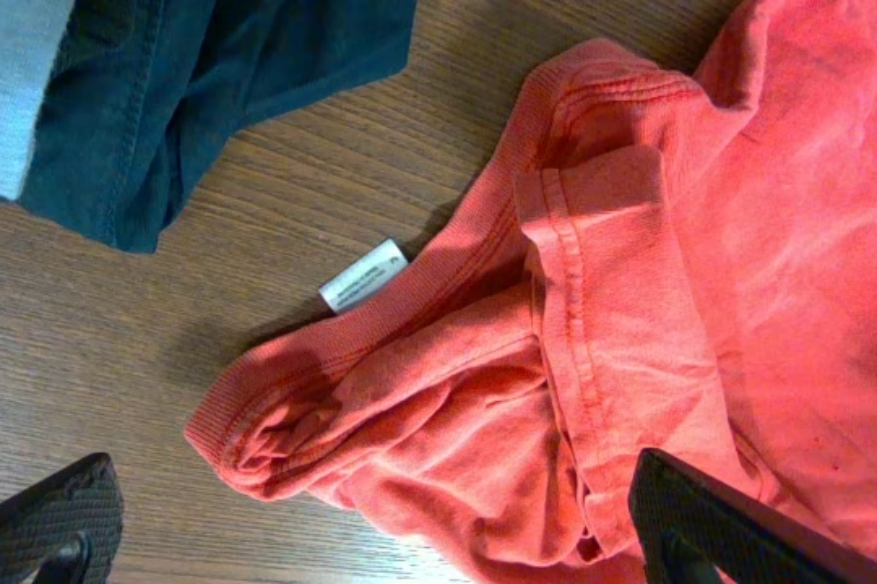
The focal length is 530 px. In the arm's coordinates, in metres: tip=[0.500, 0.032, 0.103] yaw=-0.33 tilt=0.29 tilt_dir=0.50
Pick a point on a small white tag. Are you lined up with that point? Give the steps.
Small white tag: pixel (372, 270)
Going straight down, the gripper lands at: (323, 316)
Error right in the picture ≈ 0.019 m
Error up in the picture ≈ 0.016 m
Picture right, in the arm's axes = (cos(yaw), sin(yaw)) = (cos(-0.33), sin(-0.33)) = (0.946, -0.324)
Picture up, in the arm's axes = (-sin(yaw), cos(yaw)) = (0.324, 0.946)
Move = error right * picture right + error up * picture up = 0.019 * (0.946, -0.324) + 0.016 * (0.324, 0.946) = (0.023, 0.009) m
Goal = tip + move = (0.500, 0.032) + (0.023, 0.009) = (0.523, 0.041) m
Distance to move = sqrt(0.023^2 + 0.009^2) = 0.025 m
Lined up (within 0.02 m)? 0.025 >= 0.02, so no
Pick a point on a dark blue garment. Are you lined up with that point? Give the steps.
Dark blue garment: pixel (177, 70)
Going straight down, the gripper lands at: (323, 316)
Error right in the picture ≈ -0.040 m
Error up in the picture ≈ 0.078 m
Picture right, in the arm's axes = (cos(yaw), sin(yaw)) = (cos(-0.33), sin(-0.33)) = (0.946, -0.324)
Picture up, in the arm's axes = (-sin(yaw), cos(yaw)) = (0.324, 0.946)
Move = error right * picture right + error up * picture up = -0.040 * (0.946, -0.324) + 0.078 * (0.324, 0.946) = (-0.013, 0.087) m
Goal = tip + move = (0.500, 0.032) + (-0.013, 0.087) = (0.487, 0.119) m
Distance to move = sqrt((-0.013)^2 + 0.087^2) = 0.088 m
Lined up (within 0.02 m)? 0.088 >= 0.02, so no
